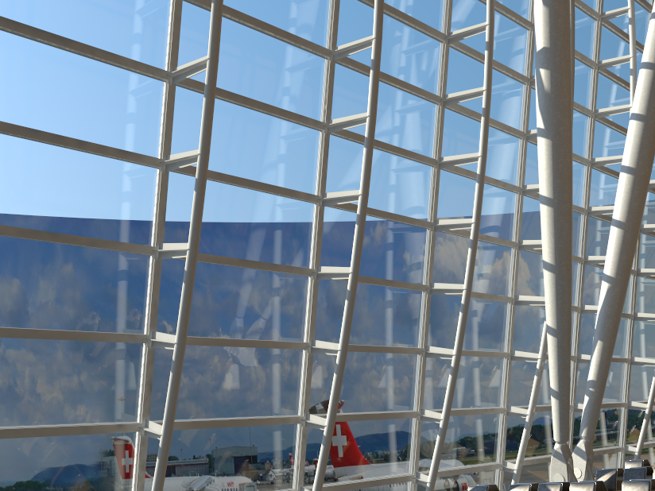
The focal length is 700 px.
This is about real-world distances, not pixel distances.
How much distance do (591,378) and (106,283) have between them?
9.43 m

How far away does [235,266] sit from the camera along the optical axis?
9.72 metres

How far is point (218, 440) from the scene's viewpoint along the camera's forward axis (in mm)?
9415

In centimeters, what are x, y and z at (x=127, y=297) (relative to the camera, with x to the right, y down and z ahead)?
(-248, 64, 859)

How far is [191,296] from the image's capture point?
8197 mm

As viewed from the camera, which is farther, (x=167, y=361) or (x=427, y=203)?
(x=427, y=203)

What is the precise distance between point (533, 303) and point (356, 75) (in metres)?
5.83

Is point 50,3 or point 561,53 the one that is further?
point 561,53

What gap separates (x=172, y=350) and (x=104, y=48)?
3.81 metres

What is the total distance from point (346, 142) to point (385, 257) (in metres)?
2.02

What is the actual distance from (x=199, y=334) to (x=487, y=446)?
7143 mm

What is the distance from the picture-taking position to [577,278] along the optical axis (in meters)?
16.2

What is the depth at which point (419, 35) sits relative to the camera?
12533 mm

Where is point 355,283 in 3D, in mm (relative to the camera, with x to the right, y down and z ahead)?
(400, 542, 10000)

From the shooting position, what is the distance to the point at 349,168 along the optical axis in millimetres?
11297

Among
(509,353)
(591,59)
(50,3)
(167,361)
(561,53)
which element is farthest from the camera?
(591,59)

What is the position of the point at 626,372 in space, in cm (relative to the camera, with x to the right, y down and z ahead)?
(754, 321, 1776)

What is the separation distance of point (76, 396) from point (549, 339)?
322 inches

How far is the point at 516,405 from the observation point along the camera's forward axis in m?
14.4

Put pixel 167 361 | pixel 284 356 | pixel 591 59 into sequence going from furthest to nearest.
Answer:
pixel 591 59
pixel 284 356
pixel 167 361

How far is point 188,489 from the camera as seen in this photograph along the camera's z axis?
29.7 feet

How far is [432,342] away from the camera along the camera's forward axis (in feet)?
41.4

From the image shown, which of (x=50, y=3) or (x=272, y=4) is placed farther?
(x=272, y=4)
